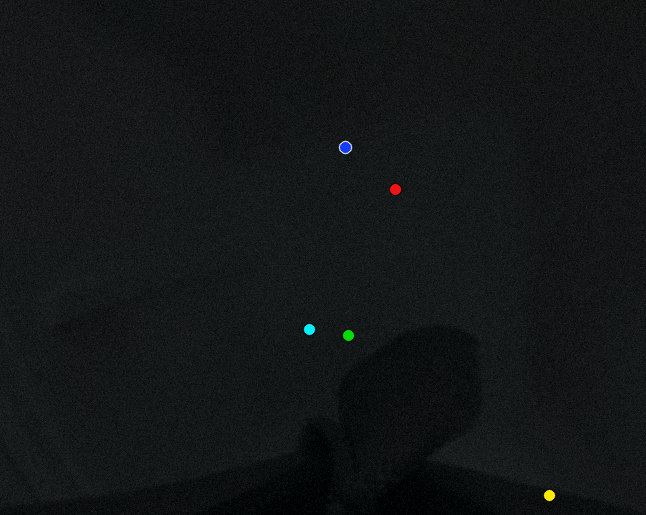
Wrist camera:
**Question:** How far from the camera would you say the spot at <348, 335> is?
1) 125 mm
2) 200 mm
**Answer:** 2

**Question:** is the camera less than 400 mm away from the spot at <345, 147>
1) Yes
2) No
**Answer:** 1

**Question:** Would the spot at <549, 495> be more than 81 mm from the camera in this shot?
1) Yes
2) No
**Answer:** 2

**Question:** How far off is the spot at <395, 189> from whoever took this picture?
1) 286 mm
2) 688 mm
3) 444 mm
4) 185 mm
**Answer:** 4

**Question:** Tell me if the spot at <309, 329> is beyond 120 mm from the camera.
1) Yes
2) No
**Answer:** 1

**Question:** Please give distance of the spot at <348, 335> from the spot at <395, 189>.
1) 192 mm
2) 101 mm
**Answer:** 2

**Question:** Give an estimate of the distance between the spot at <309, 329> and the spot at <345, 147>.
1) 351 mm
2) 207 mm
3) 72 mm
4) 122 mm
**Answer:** 4

